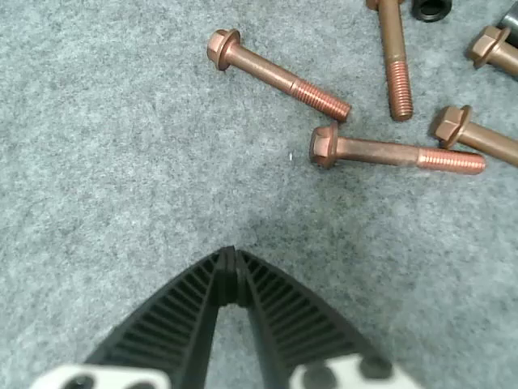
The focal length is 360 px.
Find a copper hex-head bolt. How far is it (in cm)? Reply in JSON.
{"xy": [490, 48], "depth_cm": 16.7}
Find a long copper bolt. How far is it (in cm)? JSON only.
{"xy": [225, 52], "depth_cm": 17.5}
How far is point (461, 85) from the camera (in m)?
0.178
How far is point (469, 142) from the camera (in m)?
0.159
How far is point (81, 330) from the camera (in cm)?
15.3
